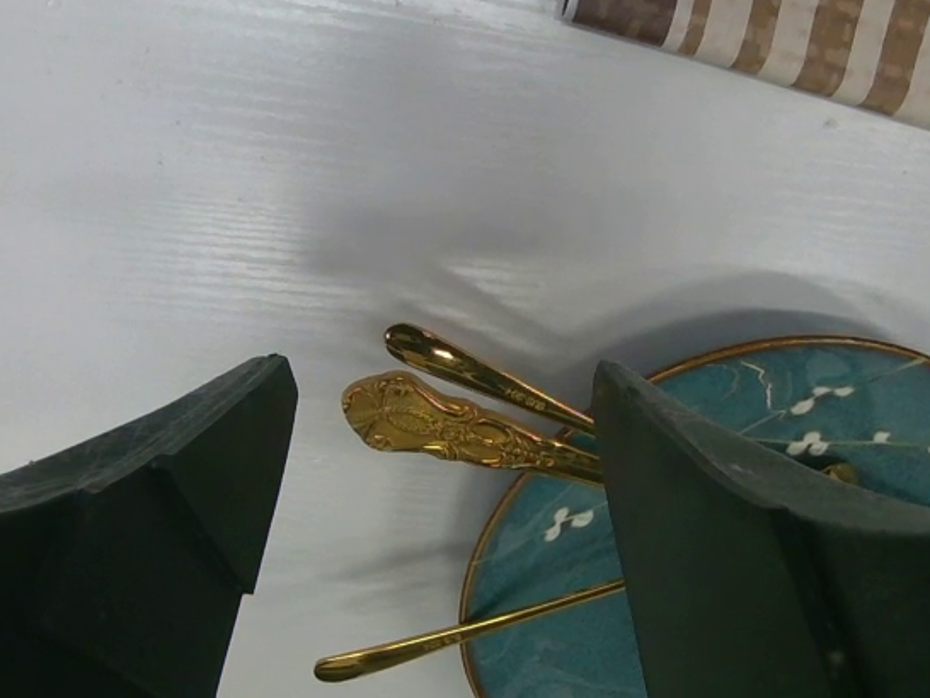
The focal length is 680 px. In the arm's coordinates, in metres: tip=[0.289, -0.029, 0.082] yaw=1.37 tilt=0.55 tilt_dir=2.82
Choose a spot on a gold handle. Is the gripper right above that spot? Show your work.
Gold handle: at (423, 349)
Spot straight below the gripper: (424, 267)
Gap right in the picture ≈ -0.002 m
Gap up in the picture ≈ -0.014 m
Picture right, in the arm's axes = (cos(yaw), sin(yaw)) = (cos(1.37), sin(1.37)) = (0.199, 0.980)
Picture up, in the arm's axes = (-sin(yaw), cos(yaw)) = (-0.980, 0.199)
Move = gap right × picture right + gap up × picture up = -0.002 × (0.199, 0.980) + (-0.014) × (-0.980, 0.199) = (0.013, -0.005) m
Target = tip + move = (0.289, -0.029) + (0.013, -0.005) = (0.302, -0.034) m
Length of the move = √(0.013² + (-0.005)²) = 0.014 m
Lined up (within 0.02 m)? 0.014 < 0.02, so yes
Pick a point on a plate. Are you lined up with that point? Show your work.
Plate: at (888, 409)
Spot straight below the gripper: (424, 267)
Gap right in the picture ≈ 0.158 m
Gap up in the picture ≈ -0.048 m
Picture right, in the arm's axes = (cos(yaw), sin(yaw)) = (cos(1.37), sin(1.37)) = (0.199, 0.980)
Picture up, in the arm's axes = (-sin(yaw), cos(yaw)) = (-0.980, 0.199)
Move = gap right × picture right + gap up × picture up = 0.158 × (0.199, 0.980) + (-0.048) × (-0.980, 0.199) = (0.078, 0.145) m
Target = tip + move = (0.289, -0.029) + (0.078, 0.145) = (0.367, 0.116) m
Length of the move = √(0.078² + 0.145²) = 0.165 m
Lined up (within 0.02 m)? 0.165 ≥ 0.02, so no
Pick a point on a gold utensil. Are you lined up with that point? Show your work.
Gold utensil: at (351, 664)
Spot straight below the gripper: (424, 267)
Gap right in the picture ≈ -0.028 m
Gap up in the picture ≈ -0.132 m
Picture right, in the arm's axes = (cos(yaw), sin(yaw)) = (cos(1.37), sin(1.37)) = (0.199, 0.980)
Picture up, in the arm's axes = (-sin(yaw), cos(yaw)) = (-0.980, 0.199)
Move = gap right × picture right + gap up × picture up = -0.028 × (0.199, 0.980) + (-0.132) × (-0.980, 0.199) = (0.124, -0.054) m
Target = tip + move = (0.289, -0.029) + (0.124, -0.054) = (0.413, -0.083) m
Length of the move = √(0.124² + (-0.054)²) = 0.135 m
Lined up (within 0.02 m)? 0.135 ≥ 0.02, so no
